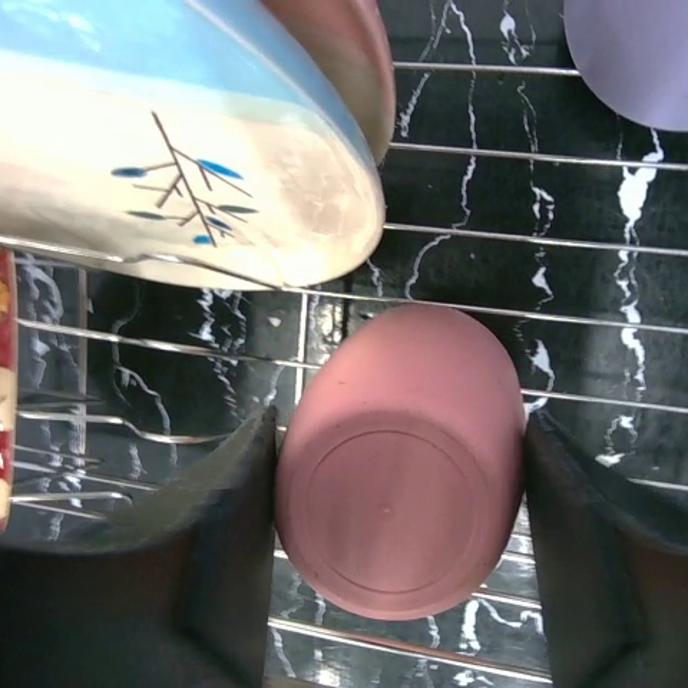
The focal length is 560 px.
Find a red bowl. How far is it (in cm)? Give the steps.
Location: (399, 476)
Endpoints: (281, 455), (521, 469)
Span in the image = sqrt((521 - 281)**2 + (469 - 455)**2) = 240 px
Physical span ~ 5.5 cm
Distance from the camera = focal length * physical span / span in the image = 560 * 5.5 / 240 = 12.8 cm
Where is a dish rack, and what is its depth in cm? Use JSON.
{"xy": [478, 68], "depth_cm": 23.2}
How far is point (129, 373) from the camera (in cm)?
28.4
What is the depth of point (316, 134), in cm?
12.5
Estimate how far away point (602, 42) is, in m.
0.170
